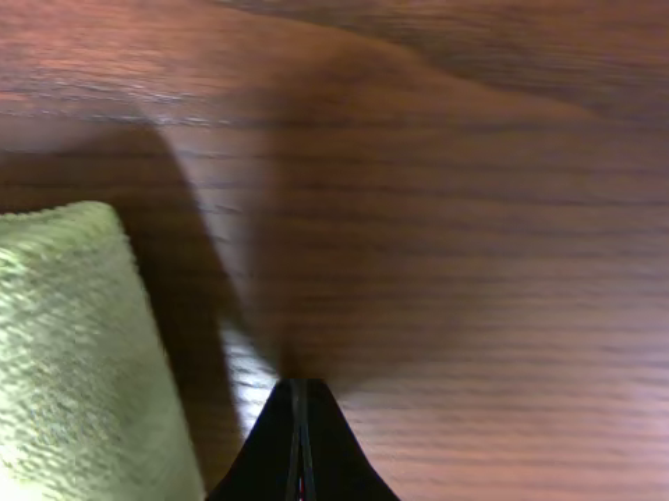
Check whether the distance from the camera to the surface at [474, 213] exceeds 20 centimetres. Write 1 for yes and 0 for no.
0
